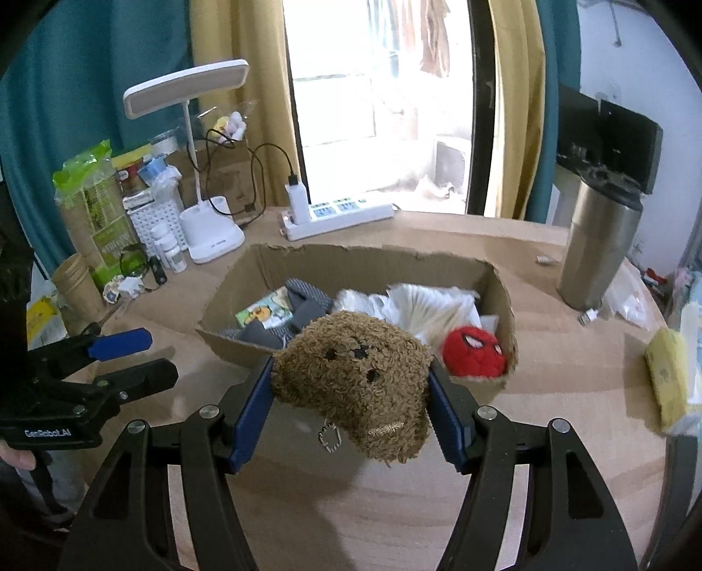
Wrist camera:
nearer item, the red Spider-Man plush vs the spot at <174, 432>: the spot at <174, 432>
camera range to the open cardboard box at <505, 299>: 20 centimeters
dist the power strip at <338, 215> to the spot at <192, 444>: 41 centimeters
